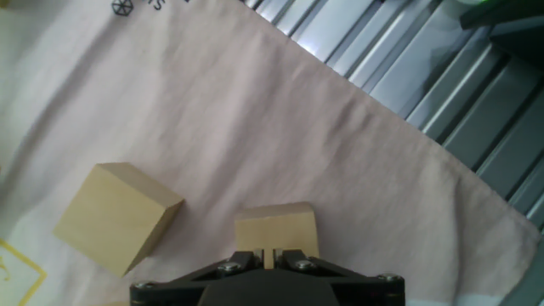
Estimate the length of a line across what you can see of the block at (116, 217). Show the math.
Real size ≈ 7.6 cm
Edge pixels: (90, 259), (145, 174)
Apparent size = √((145 − 90)² + (259 − 174)²) = 101 px
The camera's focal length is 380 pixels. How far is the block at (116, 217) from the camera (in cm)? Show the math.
Distance from the camera = focal length × real size ÷ apparent size = 380 × 7.6 ÷ 101 = 28.6 cm
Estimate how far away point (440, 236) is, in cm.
33.6
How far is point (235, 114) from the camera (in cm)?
33.6
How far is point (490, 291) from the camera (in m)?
0.338
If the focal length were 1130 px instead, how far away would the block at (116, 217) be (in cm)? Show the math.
Distance from the camera = focal length × real size ÷ apparent size = 1130 × 7.6 ÷ 101 = 85.0 cm
